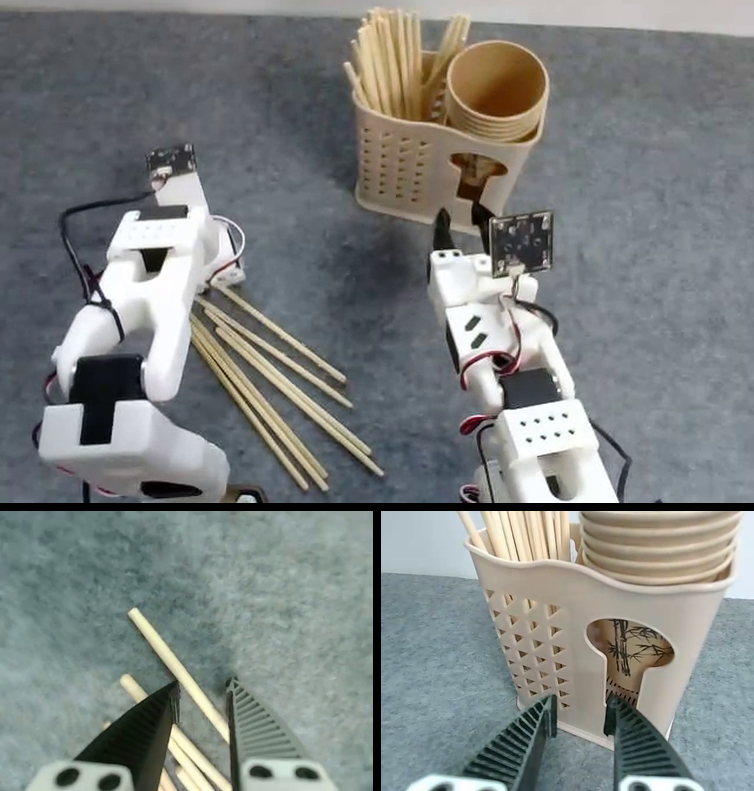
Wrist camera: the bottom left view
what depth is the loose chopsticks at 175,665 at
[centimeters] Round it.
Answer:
12 cm
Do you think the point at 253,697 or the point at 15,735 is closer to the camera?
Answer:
The point at 253,697
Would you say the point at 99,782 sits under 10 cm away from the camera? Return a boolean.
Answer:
True
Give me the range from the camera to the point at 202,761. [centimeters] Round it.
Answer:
13 cm
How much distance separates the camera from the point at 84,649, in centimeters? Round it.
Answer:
11 cm
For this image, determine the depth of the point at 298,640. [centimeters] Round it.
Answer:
11 cm
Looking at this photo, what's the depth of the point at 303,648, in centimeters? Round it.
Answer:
11 cm
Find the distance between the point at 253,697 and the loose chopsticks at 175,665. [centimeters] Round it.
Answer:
4 cm
